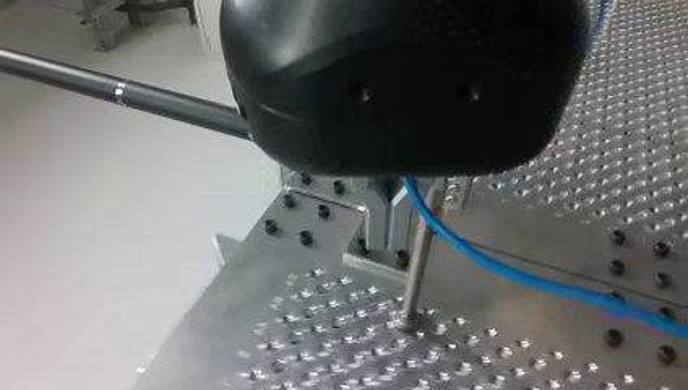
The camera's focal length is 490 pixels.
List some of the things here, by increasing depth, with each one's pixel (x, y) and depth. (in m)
metal rod: [422, 238], 0.261 m
black bolt: [666, 355], 0.296 m
black bolt: [614, 337], 0.304 m
black bolt: [661, 280], 0.336 m
black bolt: [403, 255], 0.346 m
black bolt: [617, 267], 0.347 m
black bolt: [661, 249], 0.356 m
black bolt: [305, 238], 0.359 m
black bolt: [617, 236], 0.370 m
black bolt: [270, 225], 0.372 m
metal rod: [174, 106], 0.538 m

